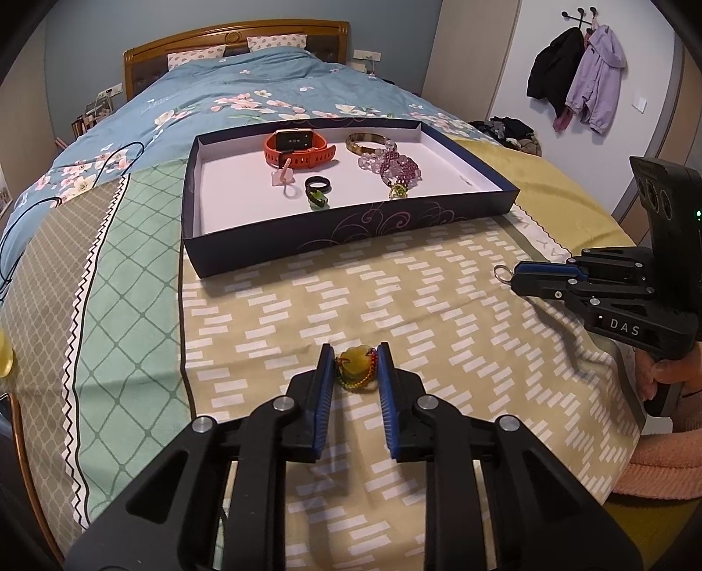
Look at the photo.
Query: How far is the yellow-green charm at 356,371 from where the picture was taken?
Options: 3.7 cm | 6.6 cm | 12.0 cm
Result: 12.0 cm
Query: From where the camera sits, does the surface at 242,179 lie nearer than the patterned bedspread at 263,334?
Options: No | Yes
Result: No
Query: Which sits further from the lens, the surface at 422,186 or the surface at 293,369?
Options: the surface at 422,186 | the surface at 293,369
Result: the surface at 422,186
Query: Tell me the distance from the viewpoint to the surface at 383,237.
Options: 1.9 cm | 19.6 cm | 4.1 cm | 8.9 cm
Result: 19.6 cm
Query: Estimate the distance from the camera to the surface at 231,217.
Options: 29.1 cm | 12.2 cm | 7.9 cm | 18.9 cm
Result: 18.9 cm
